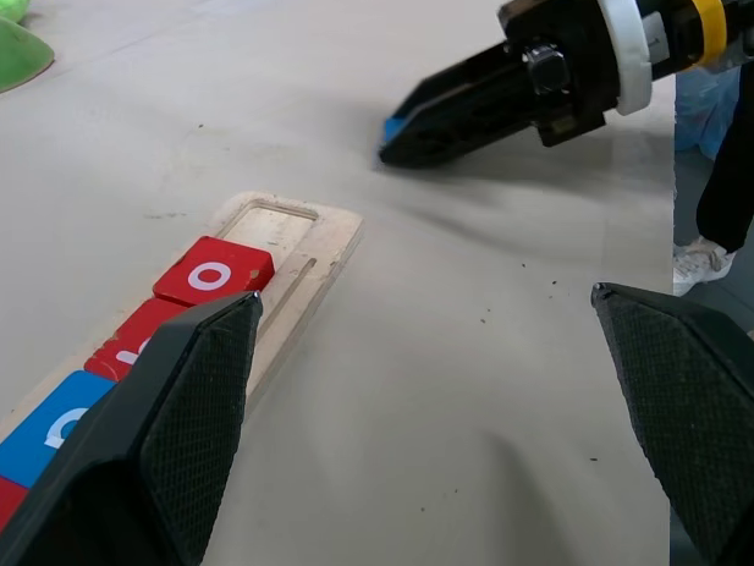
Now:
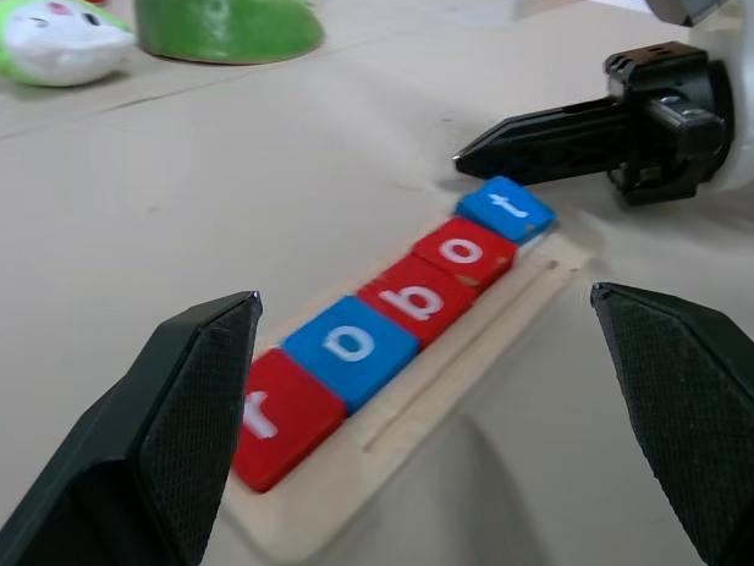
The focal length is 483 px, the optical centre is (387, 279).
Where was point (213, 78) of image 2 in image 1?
out of view
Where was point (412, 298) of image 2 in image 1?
hidden
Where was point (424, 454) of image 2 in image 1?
hidden
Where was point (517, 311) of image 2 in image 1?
[277, 325]
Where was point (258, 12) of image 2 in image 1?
out of view
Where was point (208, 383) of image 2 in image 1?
on the gripper
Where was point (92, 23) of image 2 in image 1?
out of view
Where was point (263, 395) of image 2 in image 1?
out of view
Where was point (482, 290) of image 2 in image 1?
hidden
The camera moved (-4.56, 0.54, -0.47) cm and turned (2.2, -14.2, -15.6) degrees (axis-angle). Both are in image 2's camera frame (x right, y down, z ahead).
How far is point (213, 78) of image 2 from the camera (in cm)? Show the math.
Same point in image 1: out of view, so can't triangulate
Depth by eye ≈ 31.6 cm
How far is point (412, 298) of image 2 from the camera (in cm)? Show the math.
Same point in image 1: hidden, so can't triangulate
Depth by eye ≈ 16.0 cm
